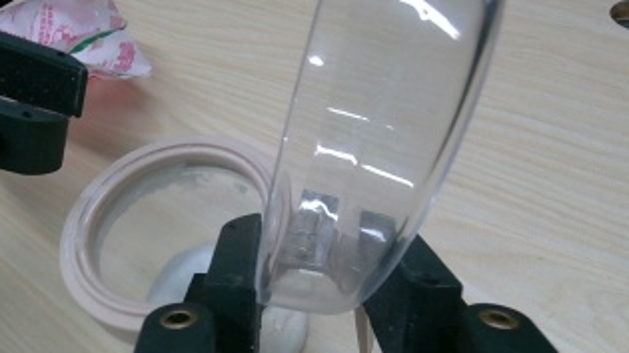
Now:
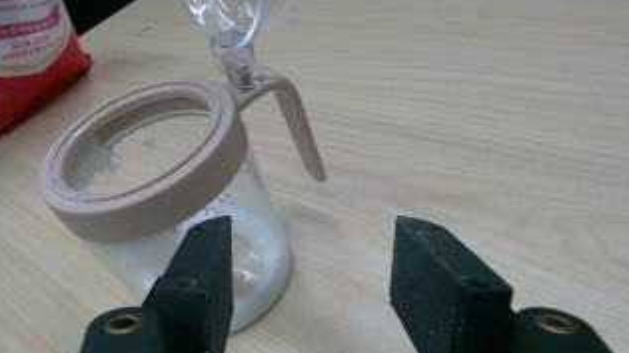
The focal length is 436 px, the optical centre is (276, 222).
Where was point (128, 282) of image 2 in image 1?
out of view
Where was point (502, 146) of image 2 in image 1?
[533, 203]
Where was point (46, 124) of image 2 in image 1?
hidden
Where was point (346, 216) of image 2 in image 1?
hidden
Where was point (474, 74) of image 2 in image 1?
[502, 113]
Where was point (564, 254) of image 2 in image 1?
[596, 333]
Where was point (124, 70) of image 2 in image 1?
hidden
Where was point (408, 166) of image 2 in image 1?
[441, 214]
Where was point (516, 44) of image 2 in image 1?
[542, 83]
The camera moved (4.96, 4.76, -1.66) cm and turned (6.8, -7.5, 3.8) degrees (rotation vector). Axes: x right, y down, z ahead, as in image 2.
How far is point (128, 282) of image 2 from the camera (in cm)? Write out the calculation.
Same point in image 1: out of view, so can't triangulate
Depth ≈ 17.1 cm
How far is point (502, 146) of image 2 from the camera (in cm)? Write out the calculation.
Same point in image 1: (533, 203)
Lens distortion: small
With the camera's turn undone = (533, 203) rotated by (-6.8, 7.5, -3.8) degrees = (616, 235)
Parallax in x = 616 - 502 = 114 px
Pixels from centre = 616 - 276 = 340 px
Depth = (focal length · move right - pixels from centre · move ahead) / parallax = (436 · 4.96 - 340 · (-1.66)) / 114 = (2162.56 - (-564.4)) / 114 = 2726.96 / 114 = 23.9 cm
